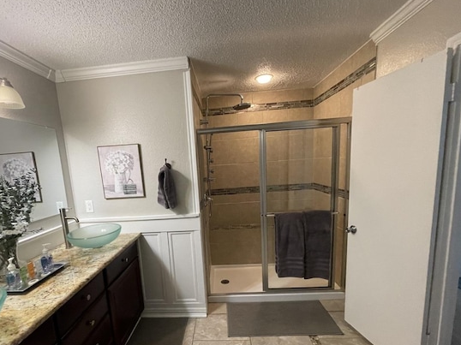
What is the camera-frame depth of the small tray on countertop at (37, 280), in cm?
125.0
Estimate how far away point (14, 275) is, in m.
1.20
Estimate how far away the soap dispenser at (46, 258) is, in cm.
138.8
